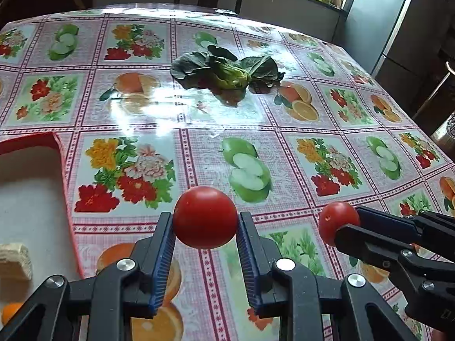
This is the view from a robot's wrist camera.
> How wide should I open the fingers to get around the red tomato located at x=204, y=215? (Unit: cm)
3.1
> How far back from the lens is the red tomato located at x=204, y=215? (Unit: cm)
10.5
